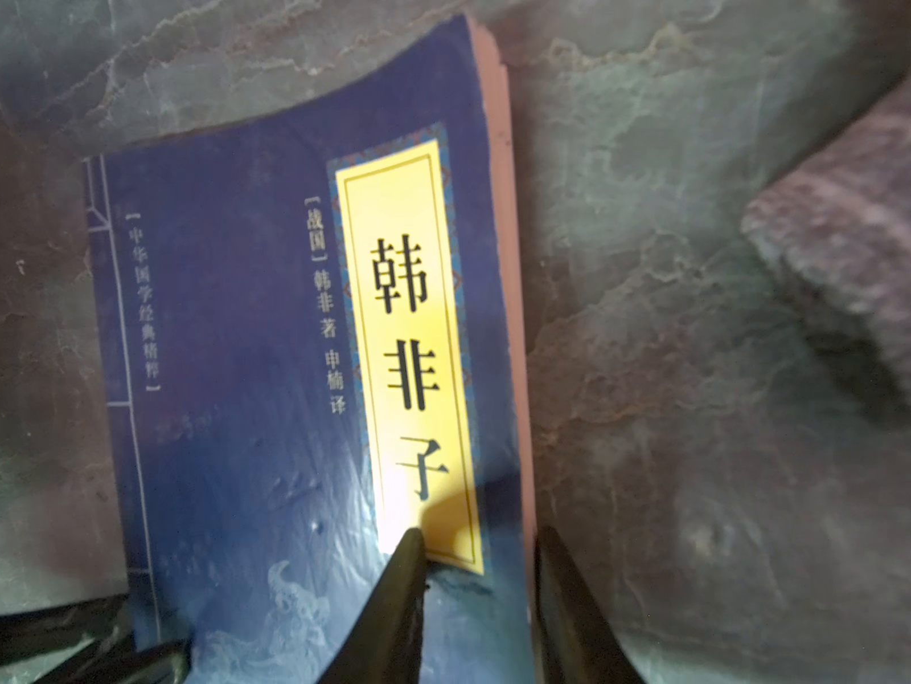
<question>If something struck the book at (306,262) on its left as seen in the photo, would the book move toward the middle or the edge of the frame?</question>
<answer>The middle</answer>
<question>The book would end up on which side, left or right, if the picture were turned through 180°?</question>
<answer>Right</answer>
